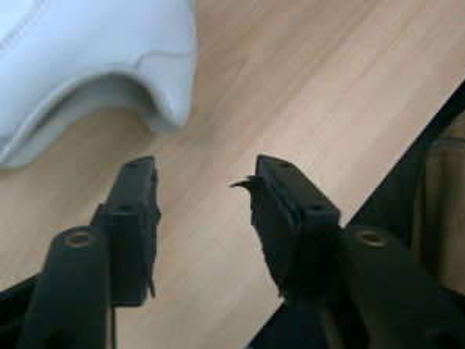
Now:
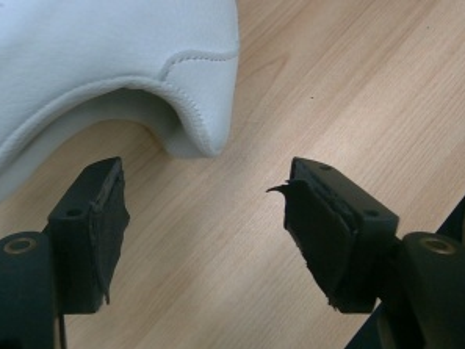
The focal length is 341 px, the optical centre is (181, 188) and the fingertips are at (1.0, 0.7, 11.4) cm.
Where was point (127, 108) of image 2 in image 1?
[118, 96]
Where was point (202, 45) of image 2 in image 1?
[165, 46]
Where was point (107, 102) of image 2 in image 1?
[103, 91]
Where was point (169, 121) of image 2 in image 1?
[148, 103]
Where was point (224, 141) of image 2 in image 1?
[186, 115]
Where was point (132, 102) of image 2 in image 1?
[120, 90]
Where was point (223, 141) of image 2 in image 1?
[184, 115]
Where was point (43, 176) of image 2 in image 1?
[56, 150]
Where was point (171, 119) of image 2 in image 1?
[149, 102]
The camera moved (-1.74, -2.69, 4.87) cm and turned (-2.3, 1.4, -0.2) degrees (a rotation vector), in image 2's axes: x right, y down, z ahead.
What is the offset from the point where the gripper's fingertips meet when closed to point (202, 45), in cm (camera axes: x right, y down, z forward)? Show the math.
Same point in image 1: (165, 46)
Lens distortion: small
With the camera's turn undone = (165, 46) rotated by (2.3, -1.4, 0.2) degrees = (157, 29)
Parallax in x = 157 - 202 = -45 px
Pixels from centre = 157 - 181 = -24 px
Depth = (focal length * move right - pixels from centre * move ahead) / parallax = (341 * (-1.74) - (-24) * 4.87) / (-45) = (-593.34 - (-116.88)) / (-45) = -476.46 / (-45) = 10.6 cm
Right of the camera = (x - centre x) * depth / focal length = (202 - 181) * 10.6 / 341 = 0.7 cm
Down from the camera = (y - centre y) * depth / focal length = (45 - 188) * 10.6 / 341 = -4.4 cm
Offset = (right, down, depth) - fingertips = (0.7, -4.4, 10.6) - (1.0, 0.7, 11.4) = (-0.3, -5.1, -0.8) cm
Is that point where the fingertips would close? no
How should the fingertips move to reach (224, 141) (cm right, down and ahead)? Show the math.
Same point in image 1: (186, 115)
Lens distortion: small
With the camera's turn undone = (186, 115) rotated by (2.3, -1.4, 0.2) degrees = (178, 101)
Parallax in x = 178 - 224 = -46 px
Pixels from centre = 178 - 181 = -3 px
Depth = (focal length * move right - pixels from centre * move ahead) / parallax = (341 * (-1.74) - (-3) * 4.87) / (-46) = (-593.34 - (-14.61)) / (-46) = -578.73 / (-46) = 12.6 cm
Right of the camera = (x - centre x) * depth / focal length = (224 - 181) * 12.6 / 341 = 1.6 cm
Down from the camera = (y - centre y) * depth / focal length = (141 - 188) * 12.6 / 341 = -1.7 cm
Offset = (right, down, depth) - fingertips = (1.6, -1.7, 12.6) - (1.0, 0.7, 11.4) = (0.6, -2.4, 1.2) cm
Is that point where the fingertips would close? no
